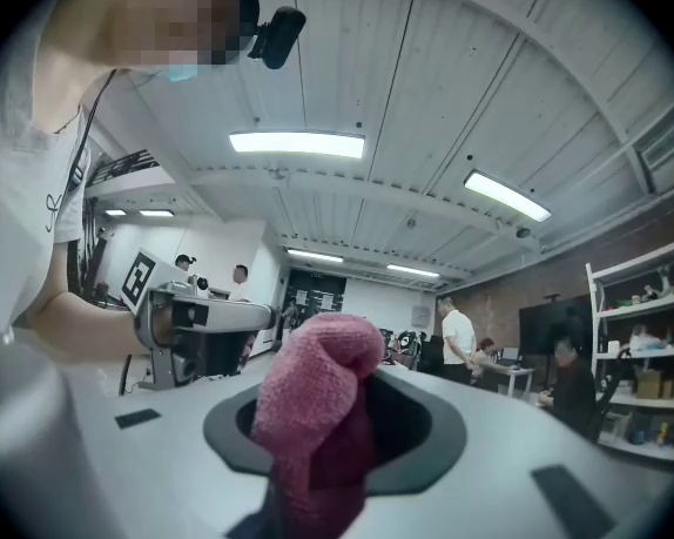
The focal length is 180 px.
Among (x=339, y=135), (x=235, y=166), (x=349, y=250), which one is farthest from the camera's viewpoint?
(x=349, y=250)

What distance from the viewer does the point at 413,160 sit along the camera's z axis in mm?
1735

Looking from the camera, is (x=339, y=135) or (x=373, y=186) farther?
(x=373, y=186)

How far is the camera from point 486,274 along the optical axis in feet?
11.555

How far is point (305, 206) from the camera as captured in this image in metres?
3.000

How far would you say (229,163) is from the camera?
2138 millimetres

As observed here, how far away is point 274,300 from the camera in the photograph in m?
4.646

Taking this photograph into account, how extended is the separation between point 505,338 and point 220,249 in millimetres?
6215

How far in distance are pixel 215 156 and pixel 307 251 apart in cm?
246.1

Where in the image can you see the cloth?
(318, 390)

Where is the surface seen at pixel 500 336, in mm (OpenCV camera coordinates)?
(3468, 1379, 2754)

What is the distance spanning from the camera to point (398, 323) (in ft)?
15.456

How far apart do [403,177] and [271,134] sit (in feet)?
5.138

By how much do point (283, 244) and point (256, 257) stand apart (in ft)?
3.409

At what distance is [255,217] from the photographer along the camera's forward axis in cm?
356.1

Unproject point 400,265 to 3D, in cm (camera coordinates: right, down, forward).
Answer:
(144.7, -8.8, 386.2)

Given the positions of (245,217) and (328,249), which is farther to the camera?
(328,249)

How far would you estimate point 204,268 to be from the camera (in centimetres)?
321.6
